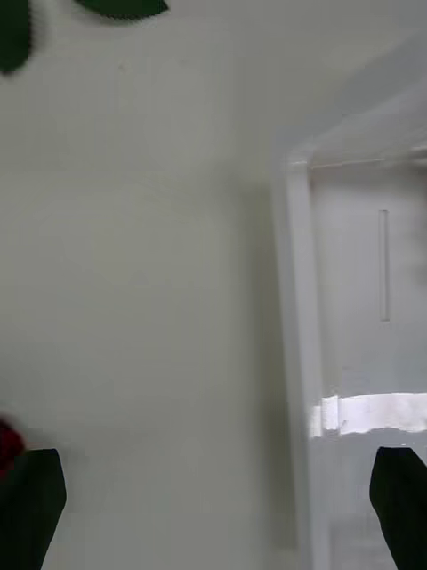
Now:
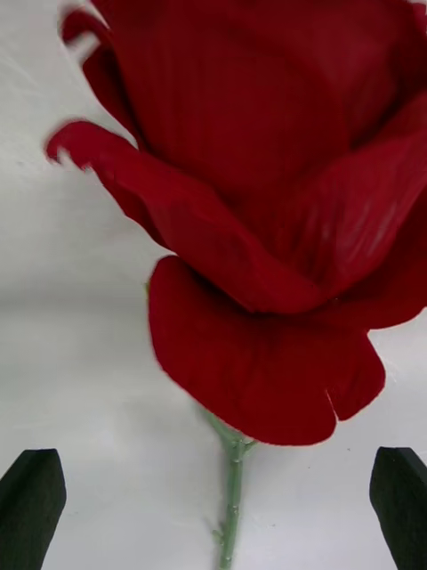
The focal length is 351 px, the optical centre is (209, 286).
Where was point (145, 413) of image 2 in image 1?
out of view
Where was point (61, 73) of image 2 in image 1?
out of view
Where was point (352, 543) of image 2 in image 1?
out of view
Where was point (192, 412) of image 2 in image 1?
out of view
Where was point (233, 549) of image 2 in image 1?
out of view
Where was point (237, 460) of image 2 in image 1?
out of view
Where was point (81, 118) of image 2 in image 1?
out of view
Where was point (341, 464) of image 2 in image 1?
out of view
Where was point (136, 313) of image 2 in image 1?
out of view
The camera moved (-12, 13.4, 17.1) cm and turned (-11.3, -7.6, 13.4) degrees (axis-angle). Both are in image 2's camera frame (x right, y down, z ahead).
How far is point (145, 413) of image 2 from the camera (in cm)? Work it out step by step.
In image 1: out of view, so can't triangulate
Depth ≈ 13.6 cm
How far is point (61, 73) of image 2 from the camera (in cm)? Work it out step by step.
In image 1: out of view, so can't triangulate
Depth ≈ 9.3 cm
